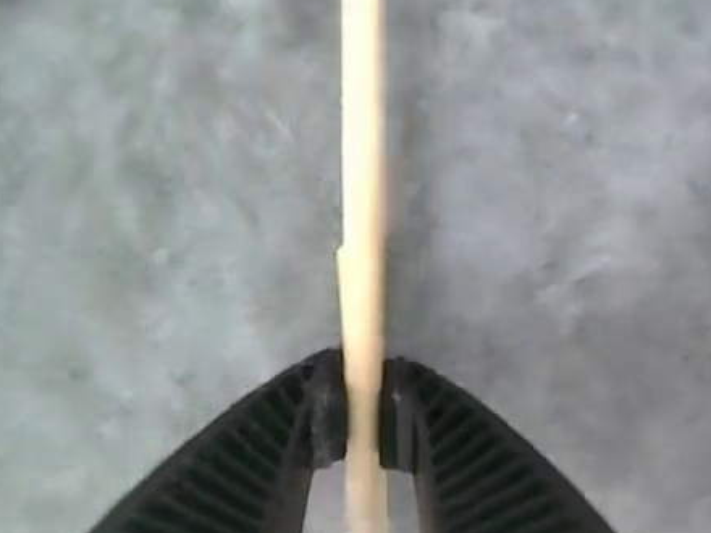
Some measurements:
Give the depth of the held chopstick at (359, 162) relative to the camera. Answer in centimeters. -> approximately 10.9 cm
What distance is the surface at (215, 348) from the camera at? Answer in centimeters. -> approximately 12.8 cm
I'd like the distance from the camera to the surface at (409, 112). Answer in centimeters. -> approximately 10.6 cm
